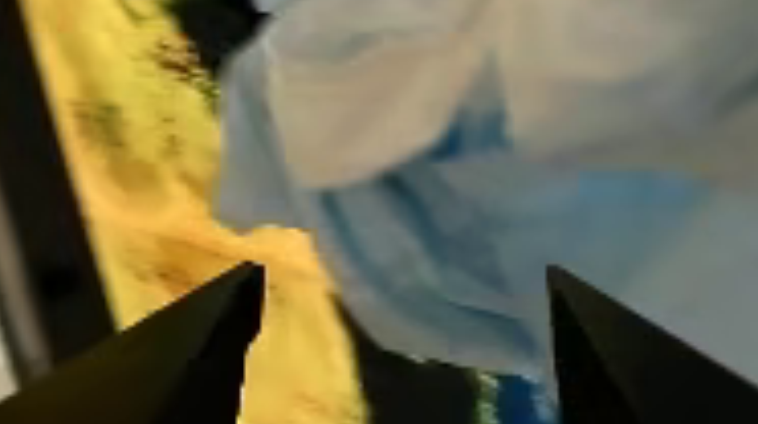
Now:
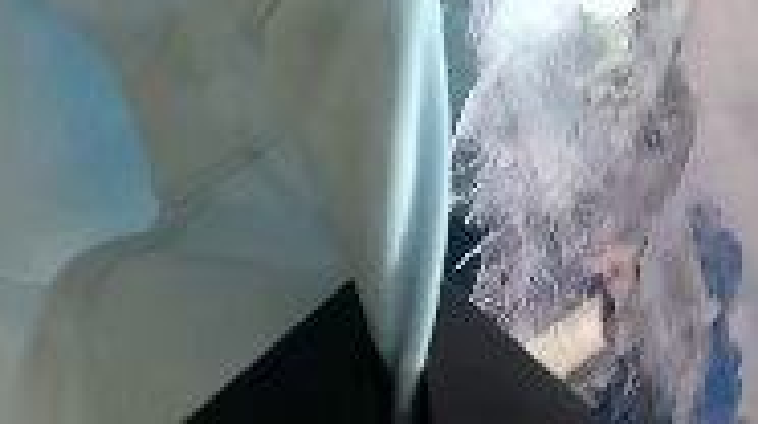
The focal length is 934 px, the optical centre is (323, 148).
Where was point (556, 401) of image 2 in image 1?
on the gripper
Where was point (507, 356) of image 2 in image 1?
on the gripper
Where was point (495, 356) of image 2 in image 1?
on the gripper
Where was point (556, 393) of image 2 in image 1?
on the gripper
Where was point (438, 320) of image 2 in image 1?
on the gripper
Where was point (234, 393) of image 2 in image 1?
on the gripper
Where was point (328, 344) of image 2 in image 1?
on the gripper
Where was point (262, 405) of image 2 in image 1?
on the gripper
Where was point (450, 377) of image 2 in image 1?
on the gripper
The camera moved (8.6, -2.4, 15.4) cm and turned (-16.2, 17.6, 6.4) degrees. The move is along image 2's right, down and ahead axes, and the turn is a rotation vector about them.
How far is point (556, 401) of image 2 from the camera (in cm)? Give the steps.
Same point in image 1: it moves with the camera, so can't triangulate
Depth ≈ 11.3 cm
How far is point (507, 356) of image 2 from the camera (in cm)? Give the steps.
Same point in image 1: it moves with the camera, so can't triangulate
Depth ≈ 12.4 cm
